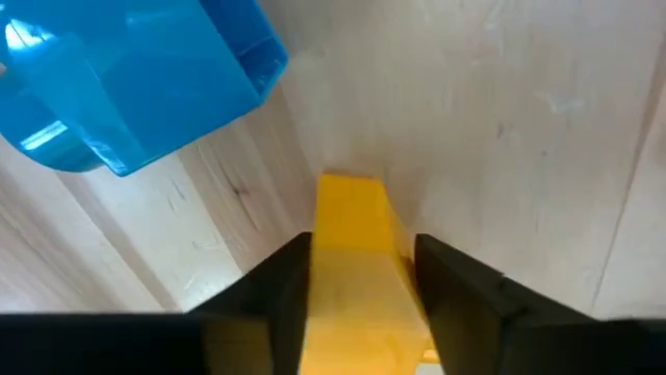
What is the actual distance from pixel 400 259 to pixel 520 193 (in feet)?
0.152

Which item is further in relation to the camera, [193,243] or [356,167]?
[193,243]

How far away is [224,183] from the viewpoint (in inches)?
4.28

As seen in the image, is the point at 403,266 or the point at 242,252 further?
the point at 242,252

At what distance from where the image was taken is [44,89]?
0.206 feet

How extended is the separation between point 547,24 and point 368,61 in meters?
0.042

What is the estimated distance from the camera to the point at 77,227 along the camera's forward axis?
0.404ft

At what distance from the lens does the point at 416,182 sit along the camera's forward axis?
104 millimetres

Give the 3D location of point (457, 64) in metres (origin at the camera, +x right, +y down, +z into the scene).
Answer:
(0.031, -0.031, 0.084)

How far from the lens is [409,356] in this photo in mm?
93

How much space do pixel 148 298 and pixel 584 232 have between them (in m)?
0.170

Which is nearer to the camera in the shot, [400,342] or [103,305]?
[400,342]

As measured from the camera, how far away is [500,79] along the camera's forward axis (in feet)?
0.280

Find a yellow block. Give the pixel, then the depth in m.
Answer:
(352,225), 0.090 m

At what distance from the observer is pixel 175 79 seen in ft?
0.199

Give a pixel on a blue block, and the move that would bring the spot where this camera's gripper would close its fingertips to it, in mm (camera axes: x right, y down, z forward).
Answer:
[135, 84], offset (-47, -38, -47)

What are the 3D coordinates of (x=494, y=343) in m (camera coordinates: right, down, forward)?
(0.030, 0.028, 0.062)

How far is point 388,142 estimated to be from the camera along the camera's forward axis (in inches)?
3.82

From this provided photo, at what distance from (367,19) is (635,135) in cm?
7.9
